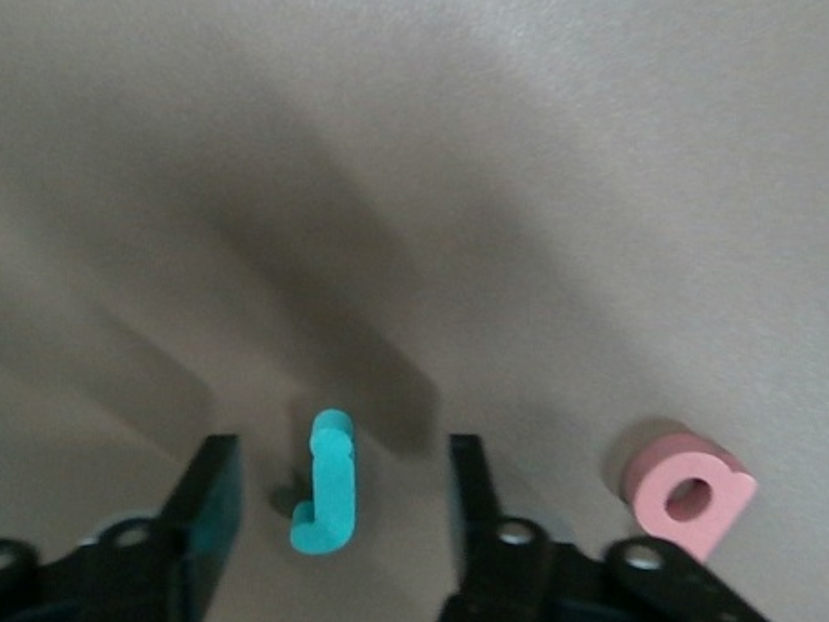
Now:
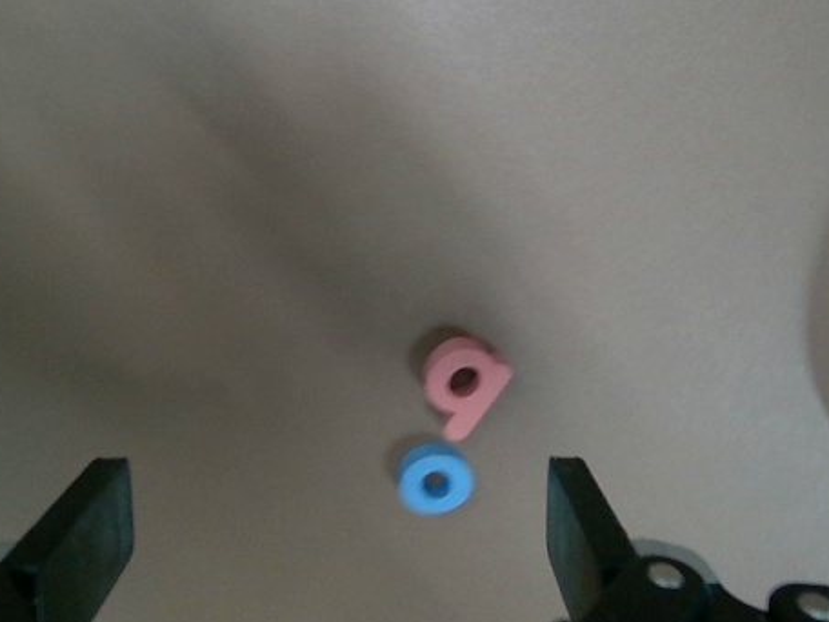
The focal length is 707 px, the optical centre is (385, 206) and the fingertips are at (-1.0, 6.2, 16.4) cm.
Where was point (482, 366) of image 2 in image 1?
[713, 476]
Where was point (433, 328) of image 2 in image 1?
[638, 421]
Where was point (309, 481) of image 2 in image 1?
out of view
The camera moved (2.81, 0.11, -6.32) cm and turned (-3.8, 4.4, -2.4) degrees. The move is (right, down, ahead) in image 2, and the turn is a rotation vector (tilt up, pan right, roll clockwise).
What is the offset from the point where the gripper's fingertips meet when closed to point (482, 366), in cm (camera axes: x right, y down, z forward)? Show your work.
Match in image 1: (713, 476)
Lens distortion: small
Without the rotation = (713, 476) rotated by (3.8, -4.4, 2.4) degrees = (633, 428)
Parallax in x = 633 - 482 = 151 px
Pixels from centre = 633 - 385 = 248 px
Depth = (focal length * move right - pixels from centre * move ahead) / parallax = (707 * 2.81 - 248 * (-6.32)) / 151 = (1986.67 - (-1567.36)) / 151 = 3554.03 / 151 = 23.5 cm
Right of the camera = (x - centre x) * depth / focal length = (482 - 385) * 23.5 / 707 = 3.2 cm
Down from the camera = (y - centre y) * depth / focal length = (366 - 206) * 23.5 / 707 = 5.3 cm
From the fingertips = (right, down, depth) - fingertips = (3.2, 5.3, 23.5) - (-1.0, 6.2, 16.4) = (4.2, -0.9, 7.1) cm
Between the fingers? no
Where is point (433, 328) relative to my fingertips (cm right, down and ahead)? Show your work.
Match in image 1: (638, 421)
Lens distortion: small
Without the rotation = (638, 421) rotated by (3.8, -4.4, 2.4) degrees = (567, 375)
Parallax in x = 567 - 433 = 134 px
Pixels from centre = 567 - 385 = 182 px
Depth = (focal length * move right - pixels from centre * move ahead) / parallax = (707 * 2.81 - 182 * (-6.32)) / 134 = (1986.67 - (-1150.24)) / 134 = 3136.91 / 134 = 23.4 cm
Right of the camera = (x - centre x) * depth / focal length = (433 - 385) * 23.4 / 707 = 1.6 cm
Down from the camera = (y - centre y) * depth / focal length = (328 - 206) * 23.4 / 707 = 4.0 cm
From the fingertips = (right, down, depth) - fingertips = (1.6, 4.0, 23.4) - (-1.0, 6.2, 16.4) = (2.6, -2.2, 7.0) cm
Between the fingers? no
